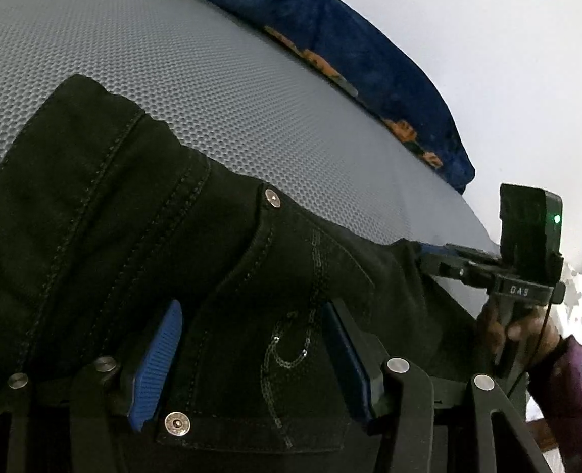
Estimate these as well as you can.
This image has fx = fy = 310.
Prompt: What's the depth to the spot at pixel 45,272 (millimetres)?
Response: around 73 millimeters

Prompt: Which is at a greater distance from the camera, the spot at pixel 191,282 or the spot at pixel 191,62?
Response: the spot at pixel 191,62

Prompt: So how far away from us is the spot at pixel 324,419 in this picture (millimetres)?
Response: around 140 millimeters

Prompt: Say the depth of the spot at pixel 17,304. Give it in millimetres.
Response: around 65 millimeters

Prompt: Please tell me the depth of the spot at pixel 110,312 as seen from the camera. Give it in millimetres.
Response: around 93 millimeters

